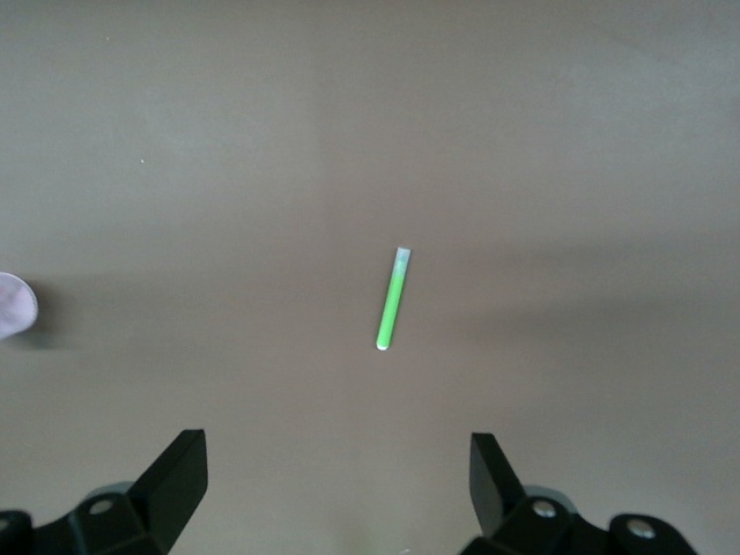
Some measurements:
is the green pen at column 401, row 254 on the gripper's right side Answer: yes
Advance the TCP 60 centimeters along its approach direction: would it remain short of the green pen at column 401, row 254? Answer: no
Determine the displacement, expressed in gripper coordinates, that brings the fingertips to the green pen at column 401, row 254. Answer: 5.0 centimeters right, 4.5 centimeters up and 38.8 centimeters forward
